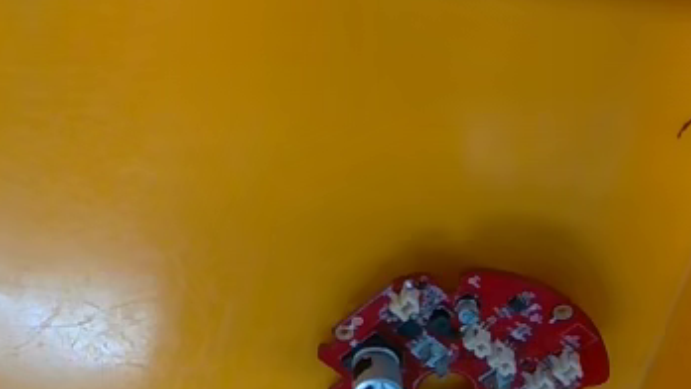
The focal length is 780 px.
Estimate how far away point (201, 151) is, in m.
0.245
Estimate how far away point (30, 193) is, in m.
0.251
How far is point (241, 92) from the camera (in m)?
0.238
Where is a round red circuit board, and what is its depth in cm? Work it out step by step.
Position in the image: (505, 348)
Edges: (328, 363), (608, 363)
Size in pixels = 608 - 328 = 280 px
True size ≈ 9.1 cm
Distance = focal length · true size / size in pixels = 780 · 9.1 / 280 = 25.4 cm
